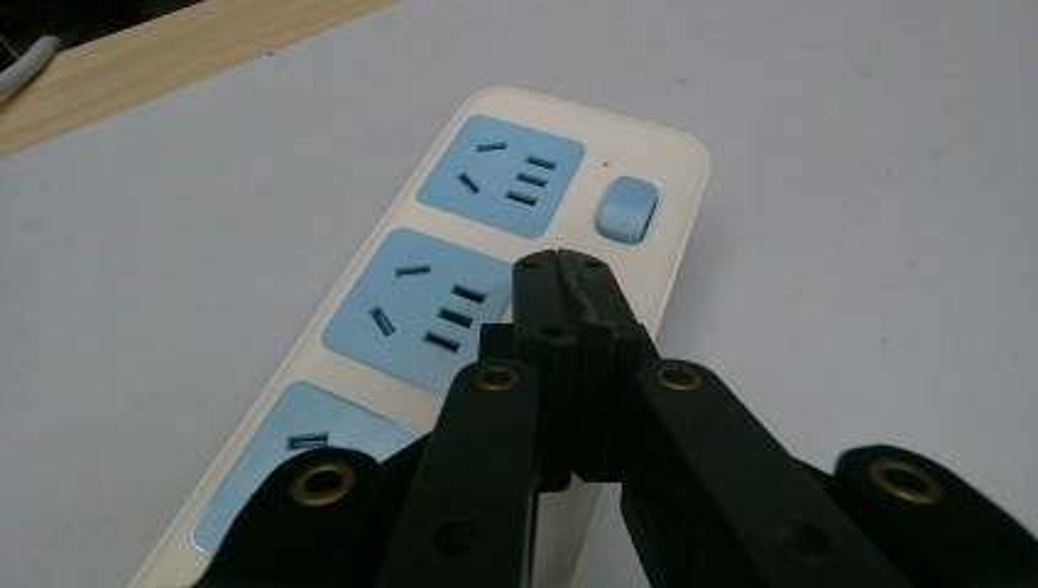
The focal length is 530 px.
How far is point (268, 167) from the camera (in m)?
0.18
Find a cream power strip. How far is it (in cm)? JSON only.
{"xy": [637, 258], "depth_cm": 12.0}
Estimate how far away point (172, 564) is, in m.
0.09
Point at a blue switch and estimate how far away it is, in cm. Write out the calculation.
Location: (625, 207)
Edge pixels: (603, 200), (650, 219)
Apparent size = sqrt((650 - 603)^2 + (219 - 200)^2) = 51 px
Real size ≈ 1.2 cm
Depth = focal length * real size / apparent size = 530 * 1.2 / 51 = 12.5 cm
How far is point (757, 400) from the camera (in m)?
0.13
